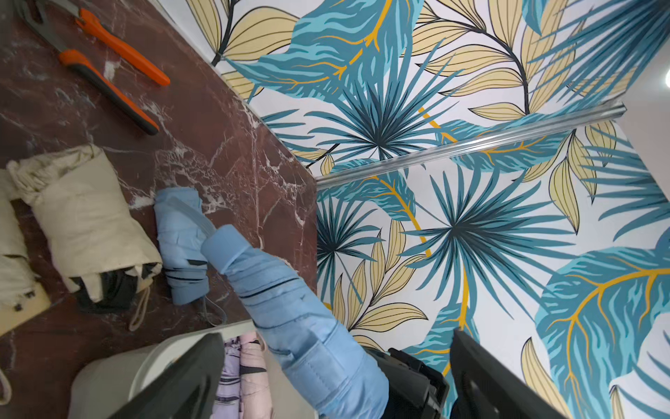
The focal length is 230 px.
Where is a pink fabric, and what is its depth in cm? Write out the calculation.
Location: (257, 402)
Opposite edges: (240, 375), (267, 375)
Size in pixels = 267 - 240 = 27 px
True size ~ 4.3 cm
Depth = focal length * true size / size in pixels = 230 * 4.3 / 27 = 36.6 cm
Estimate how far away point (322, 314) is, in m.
0.16
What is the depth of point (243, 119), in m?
0.56
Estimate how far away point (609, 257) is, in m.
0.57
